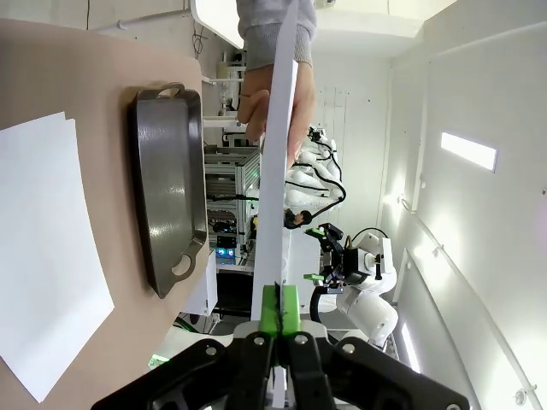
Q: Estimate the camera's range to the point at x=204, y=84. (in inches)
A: 124.5
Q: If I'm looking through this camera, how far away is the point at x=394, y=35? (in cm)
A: 372.0
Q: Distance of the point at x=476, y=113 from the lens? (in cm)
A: 241.7
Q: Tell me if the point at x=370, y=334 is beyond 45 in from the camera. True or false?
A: false
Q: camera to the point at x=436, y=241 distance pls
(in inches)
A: 128.1
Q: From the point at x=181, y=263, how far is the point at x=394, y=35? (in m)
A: 4.455
